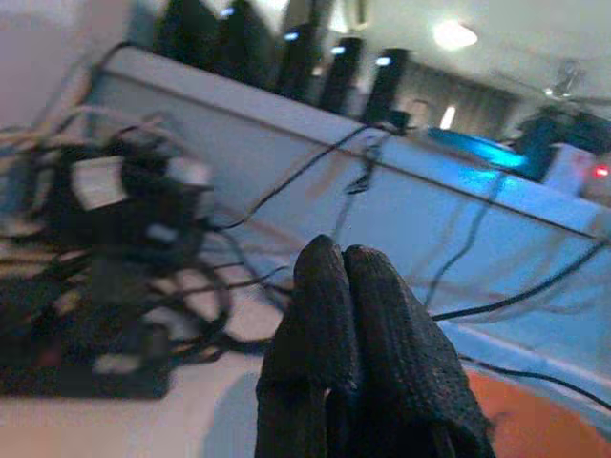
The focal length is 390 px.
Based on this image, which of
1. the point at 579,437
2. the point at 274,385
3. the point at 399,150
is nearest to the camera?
the point at 274,385

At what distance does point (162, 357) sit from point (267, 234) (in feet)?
0.845

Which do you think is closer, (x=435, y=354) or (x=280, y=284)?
(x=435, y=354)

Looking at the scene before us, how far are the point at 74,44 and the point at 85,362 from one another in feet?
1.339

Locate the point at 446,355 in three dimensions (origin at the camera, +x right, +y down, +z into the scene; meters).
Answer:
(0.023, 0.021, 0.065)

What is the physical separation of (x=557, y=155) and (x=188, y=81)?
1.556 ft

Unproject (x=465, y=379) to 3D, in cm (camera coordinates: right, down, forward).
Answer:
(2.6, 2.4, 6.4)

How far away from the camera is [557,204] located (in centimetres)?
43.8

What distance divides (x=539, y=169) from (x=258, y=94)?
367 millimetres

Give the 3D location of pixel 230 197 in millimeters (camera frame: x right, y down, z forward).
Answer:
(-103, -46, 509)

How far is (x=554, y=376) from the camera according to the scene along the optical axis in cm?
49.4

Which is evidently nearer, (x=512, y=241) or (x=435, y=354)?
(x=435, y=354)

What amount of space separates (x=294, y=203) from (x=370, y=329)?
436 mm

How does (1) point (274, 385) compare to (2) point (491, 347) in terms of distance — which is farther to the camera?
(2) point (491, 347)

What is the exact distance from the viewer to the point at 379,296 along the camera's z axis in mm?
71

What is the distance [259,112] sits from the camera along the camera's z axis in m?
0.471

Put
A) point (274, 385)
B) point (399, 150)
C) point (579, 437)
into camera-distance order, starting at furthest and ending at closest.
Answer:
1. point (399, 150)
2. point (579, 437)
3. point (274, 385)

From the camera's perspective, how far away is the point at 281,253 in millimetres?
504

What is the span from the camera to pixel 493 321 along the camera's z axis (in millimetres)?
497

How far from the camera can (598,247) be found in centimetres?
45.9

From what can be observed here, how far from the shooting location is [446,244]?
1.580 ft

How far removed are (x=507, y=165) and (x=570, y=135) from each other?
0.118m

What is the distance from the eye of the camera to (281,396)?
61mm
